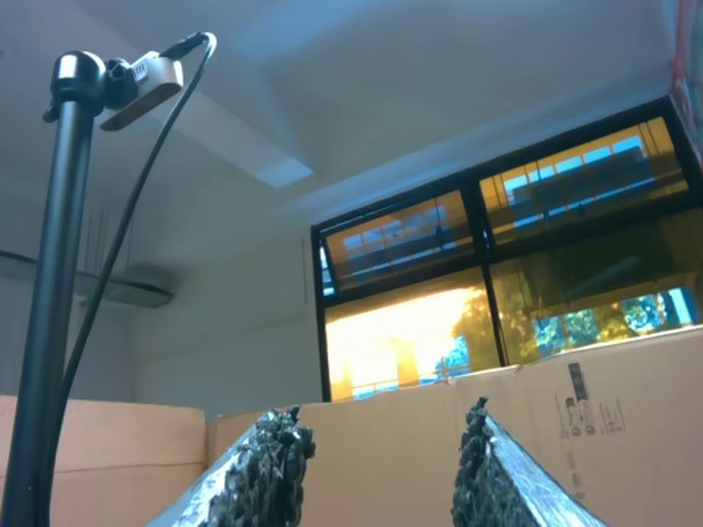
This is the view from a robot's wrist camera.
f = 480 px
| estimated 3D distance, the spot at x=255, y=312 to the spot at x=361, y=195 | 123 cm |
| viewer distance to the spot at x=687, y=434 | 72 cm |
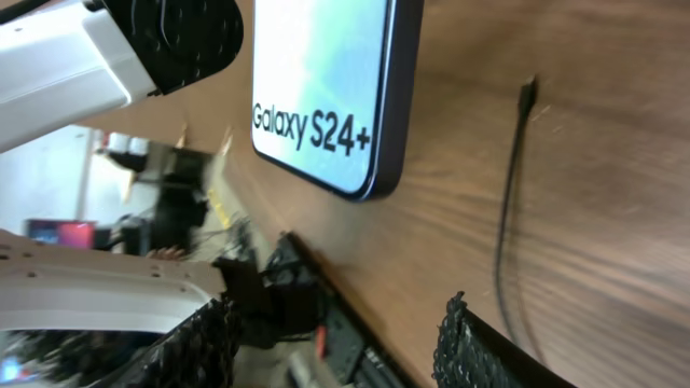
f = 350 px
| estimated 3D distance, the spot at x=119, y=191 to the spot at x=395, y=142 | 423 cm |
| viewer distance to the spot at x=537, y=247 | 28 cm |
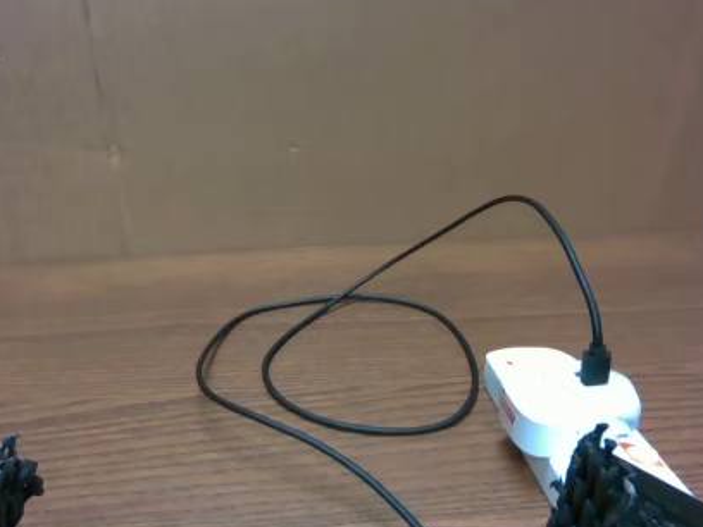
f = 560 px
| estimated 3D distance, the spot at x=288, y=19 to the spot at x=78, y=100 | 23 cm |
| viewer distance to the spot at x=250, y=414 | 35 cm |
